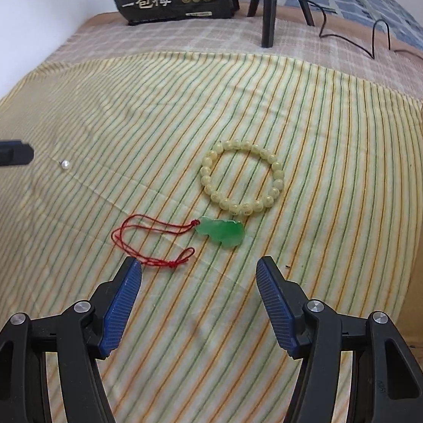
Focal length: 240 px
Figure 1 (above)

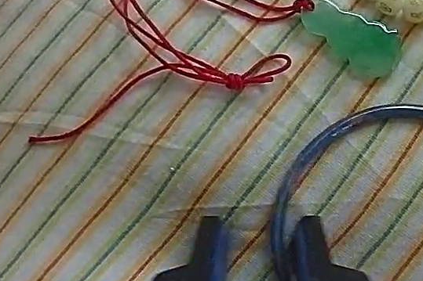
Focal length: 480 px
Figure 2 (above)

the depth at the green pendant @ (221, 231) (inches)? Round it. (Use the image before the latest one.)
Around 6 in.
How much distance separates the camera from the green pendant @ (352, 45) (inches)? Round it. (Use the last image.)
Approximately 5 in.
